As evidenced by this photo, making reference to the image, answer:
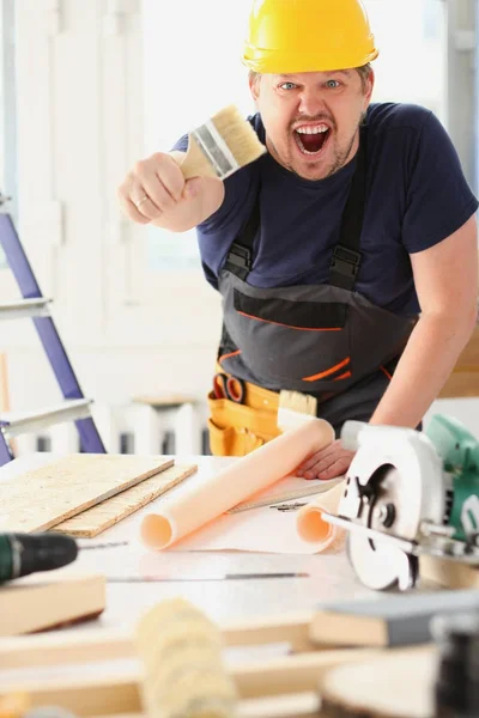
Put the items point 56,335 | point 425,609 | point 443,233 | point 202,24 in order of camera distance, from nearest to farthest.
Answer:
point 425,609, point 443,233, point 56,335, point 202,24

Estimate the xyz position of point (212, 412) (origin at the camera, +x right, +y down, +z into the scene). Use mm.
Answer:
(-59, 117, 2299)

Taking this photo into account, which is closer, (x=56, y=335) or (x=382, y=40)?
(x=56, y=335)

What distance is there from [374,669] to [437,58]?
316 centimetres

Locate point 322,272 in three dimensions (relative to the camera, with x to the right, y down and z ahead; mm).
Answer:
(165, -172, 2070)

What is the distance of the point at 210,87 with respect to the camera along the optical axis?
342cm

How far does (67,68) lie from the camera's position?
10.9 feet

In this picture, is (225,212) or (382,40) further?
(382,40)

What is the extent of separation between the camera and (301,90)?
1.86 m

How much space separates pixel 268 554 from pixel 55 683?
626mm

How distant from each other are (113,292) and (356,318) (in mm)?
1494

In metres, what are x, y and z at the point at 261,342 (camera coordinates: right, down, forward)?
(0.05, -0.03, 2.14)

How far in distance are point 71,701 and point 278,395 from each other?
1.53 m

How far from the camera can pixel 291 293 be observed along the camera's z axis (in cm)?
207

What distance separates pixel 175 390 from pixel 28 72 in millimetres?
1116

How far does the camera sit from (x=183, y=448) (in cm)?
330

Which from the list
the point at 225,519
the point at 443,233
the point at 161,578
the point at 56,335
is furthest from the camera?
the point at 56,335

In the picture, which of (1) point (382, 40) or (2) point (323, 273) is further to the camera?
(1) point (382, 40)

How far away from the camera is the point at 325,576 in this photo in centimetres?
117

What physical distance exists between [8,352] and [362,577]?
2.43 m

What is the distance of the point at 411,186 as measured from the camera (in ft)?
6.43

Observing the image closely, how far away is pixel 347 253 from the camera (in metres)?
2.03

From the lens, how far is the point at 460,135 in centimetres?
355
